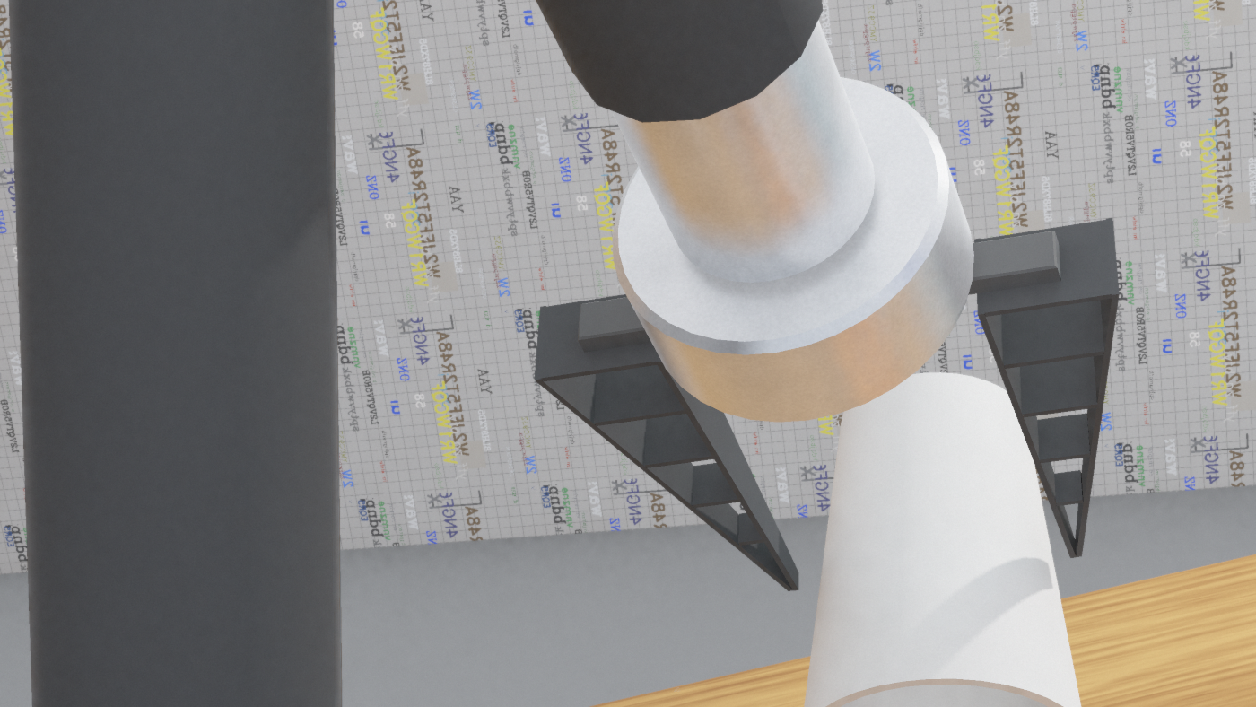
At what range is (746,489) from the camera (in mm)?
629

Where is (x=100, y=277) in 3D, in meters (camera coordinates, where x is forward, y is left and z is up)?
(0.392, 0.084, 0.012)

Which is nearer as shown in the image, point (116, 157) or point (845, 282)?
point (116, 157)

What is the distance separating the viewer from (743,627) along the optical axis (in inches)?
123.22

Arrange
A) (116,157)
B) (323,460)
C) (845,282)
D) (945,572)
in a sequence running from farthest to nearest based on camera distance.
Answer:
(945,572) > (845,282) > (323,460) > (116,157)

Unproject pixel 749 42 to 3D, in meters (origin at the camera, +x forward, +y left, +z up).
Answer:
(0.463, -0.023, 0.058)

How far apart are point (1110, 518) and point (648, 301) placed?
284.5cm

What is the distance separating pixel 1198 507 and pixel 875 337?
286.8cm

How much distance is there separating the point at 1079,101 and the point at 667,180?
9.004ft

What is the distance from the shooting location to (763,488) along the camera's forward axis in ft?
11.189

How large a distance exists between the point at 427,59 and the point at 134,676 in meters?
2.879

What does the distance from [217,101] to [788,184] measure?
0.483 feet

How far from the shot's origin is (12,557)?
357.5 cm

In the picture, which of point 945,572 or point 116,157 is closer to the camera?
point 116,157

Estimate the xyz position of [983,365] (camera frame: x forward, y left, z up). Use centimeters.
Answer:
(331.2, -47.7, -1.6)

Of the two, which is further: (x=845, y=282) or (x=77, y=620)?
(x=845, y=282)

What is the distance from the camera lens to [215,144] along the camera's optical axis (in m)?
0.389

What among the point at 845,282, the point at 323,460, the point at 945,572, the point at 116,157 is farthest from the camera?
the point at 945,572

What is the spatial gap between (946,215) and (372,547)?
9.942ft

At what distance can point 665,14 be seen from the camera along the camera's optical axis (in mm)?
451

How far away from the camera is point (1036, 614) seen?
630mm

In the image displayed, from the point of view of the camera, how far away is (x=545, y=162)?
3.275 meters

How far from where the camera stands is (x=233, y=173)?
39.2cm
